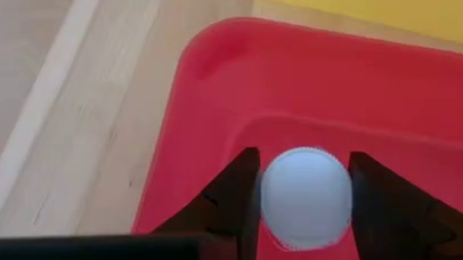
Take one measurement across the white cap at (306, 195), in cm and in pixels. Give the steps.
Actual size ≈ 2.7 cm
Endpoints: (306, 147), (306, 250)
Size in pixels = 250 - 147 = 103 px
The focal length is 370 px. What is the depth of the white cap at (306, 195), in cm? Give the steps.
Distance from the camera = focal length · actual size / size in pixels = 370 · 2.7 / 103 = 9.7 cm
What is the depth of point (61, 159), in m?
0.165
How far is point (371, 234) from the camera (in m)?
0.081
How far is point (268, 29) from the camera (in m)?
0.113
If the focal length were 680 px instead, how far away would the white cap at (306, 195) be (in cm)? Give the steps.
Distance from the camera = focal length · actual size / size in pixels = 680 · 2.7 / 103 = 17.8 cm
